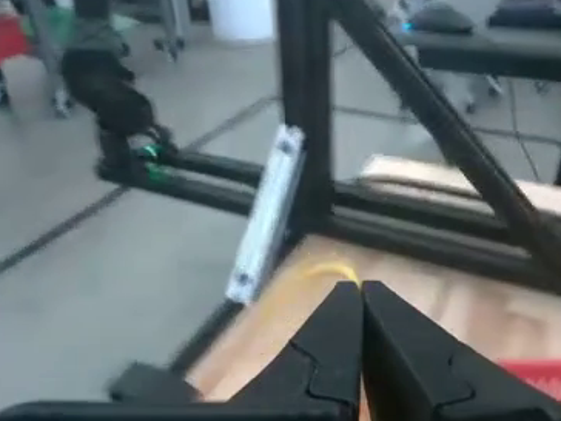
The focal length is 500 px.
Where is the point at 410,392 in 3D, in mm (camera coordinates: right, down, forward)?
(18, 25, 67)

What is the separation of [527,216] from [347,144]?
2.18 metres

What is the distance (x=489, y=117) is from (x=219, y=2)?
2.34 metres

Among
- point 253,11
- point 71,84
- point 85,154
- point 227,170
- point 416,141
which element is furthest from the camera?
point 253,11

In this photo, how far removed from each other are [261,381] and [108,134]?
0.53 meters

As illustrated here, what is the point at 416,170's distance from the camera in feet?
1.82

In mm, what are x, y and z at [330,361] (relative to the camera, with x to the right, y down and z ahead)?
(7, 21, 68)

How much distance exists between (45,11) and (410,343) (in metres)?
3.30

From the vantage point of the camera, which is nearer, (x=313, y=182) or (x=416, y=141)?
(x=313, y=182)

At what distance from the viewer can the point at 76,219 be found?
2.13 metres

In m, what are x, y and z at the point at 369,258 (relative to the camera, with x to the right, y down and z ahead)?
(0.079, 0.042, 0.439)

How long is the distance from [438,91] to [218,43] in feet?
13.85

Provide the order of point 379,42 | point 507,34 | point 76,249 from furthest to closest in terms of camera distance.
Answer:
point 76,249, point 507,34, point 379,42

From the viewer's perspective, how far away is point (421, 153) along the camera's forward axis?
7.778 ft

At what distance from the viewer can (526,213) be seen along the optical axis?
363 millimetres

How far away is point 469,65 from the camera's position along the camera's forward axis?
2.721 ft

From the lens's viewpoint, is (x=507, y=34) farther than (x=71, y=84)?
Yes

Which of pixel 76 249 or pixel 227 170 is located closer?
pixel 227 170

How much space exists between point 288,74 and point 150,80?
341.2cm

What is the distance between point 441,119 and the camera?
1.171ft

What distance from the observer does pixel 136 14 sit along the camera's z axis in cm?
417.4

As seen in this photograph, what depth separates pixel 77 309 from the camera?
165.9 centimetres

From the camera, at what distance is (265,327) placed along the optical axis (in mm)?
378
